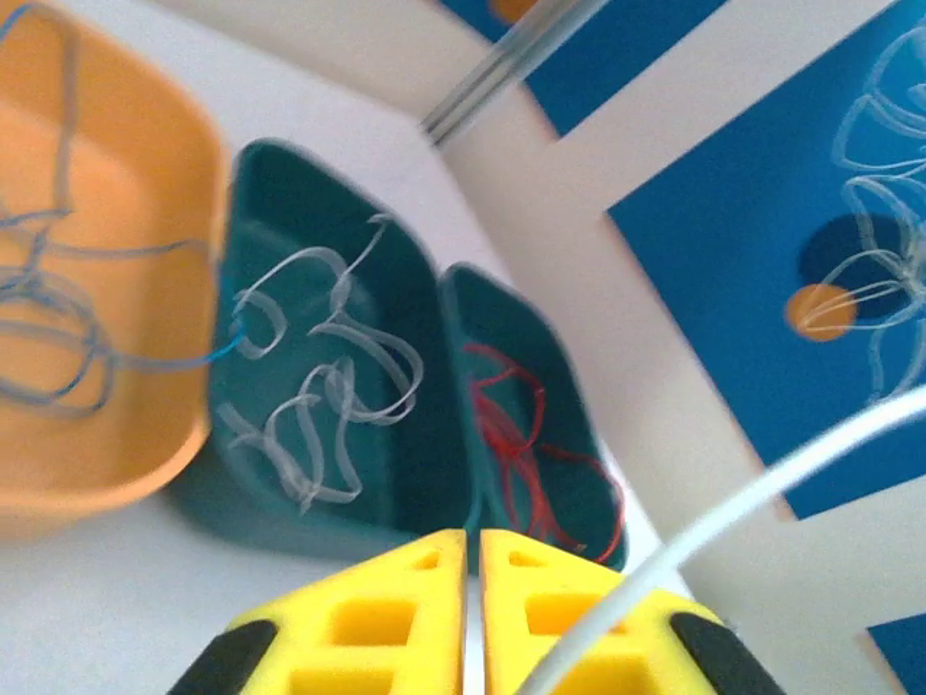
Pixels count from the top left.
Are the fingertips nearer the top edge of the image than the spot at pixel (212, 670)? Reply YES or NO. YES
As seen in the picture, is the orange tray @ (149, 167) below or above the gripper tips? Above
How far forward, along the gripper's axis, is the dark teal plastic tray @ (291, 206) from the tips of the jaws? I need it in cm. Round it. 31 cm
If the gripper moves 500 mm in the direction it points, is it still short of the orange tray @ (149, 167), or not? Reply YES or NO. NO
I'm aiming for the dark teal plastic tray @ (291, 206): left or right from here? Left
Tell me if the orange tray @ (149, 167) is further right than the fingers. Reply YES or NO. NO
